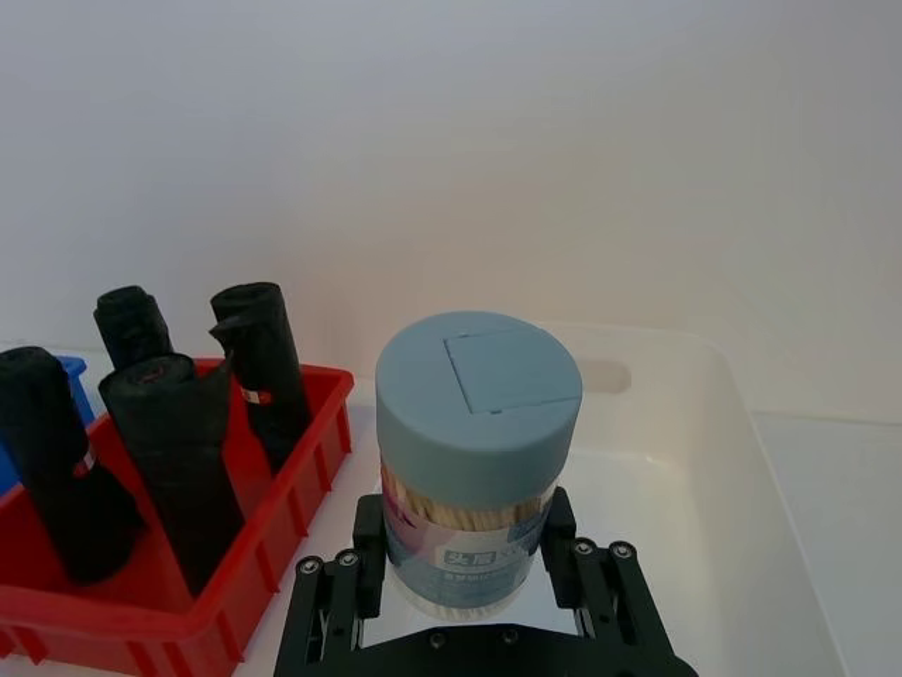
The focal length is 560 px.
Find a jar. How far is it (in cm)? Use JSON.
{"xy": [478, 456], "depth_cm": 10.8}
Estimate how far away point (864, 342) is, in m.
0.452
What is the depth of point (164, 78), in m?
0.474
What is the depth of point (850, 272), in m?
0.429
